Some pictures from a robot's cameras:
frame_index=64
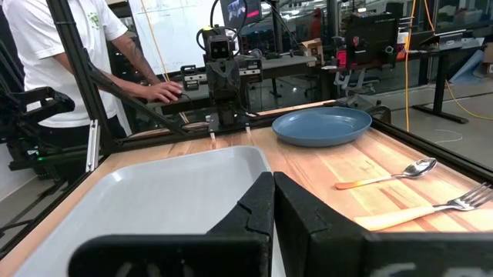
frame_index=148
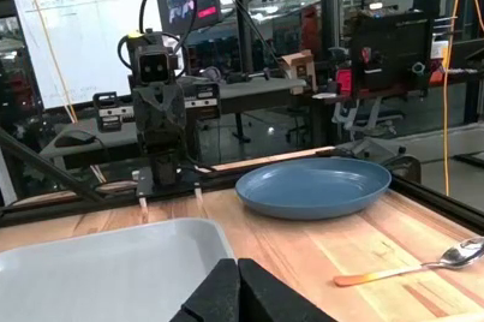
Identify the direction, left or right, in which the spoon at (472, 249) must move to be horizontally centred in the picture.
Left
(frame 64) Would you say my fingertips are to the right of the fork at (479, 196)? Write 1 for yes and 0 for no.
0
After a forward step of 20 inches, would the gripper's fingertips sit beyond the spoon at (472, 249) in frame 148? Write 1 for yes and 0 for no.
1
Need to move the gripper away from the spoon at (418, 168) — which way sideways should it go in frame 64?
Left
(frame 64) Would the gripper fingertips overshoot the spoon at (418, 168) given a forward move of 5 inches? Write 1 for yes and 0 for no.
0
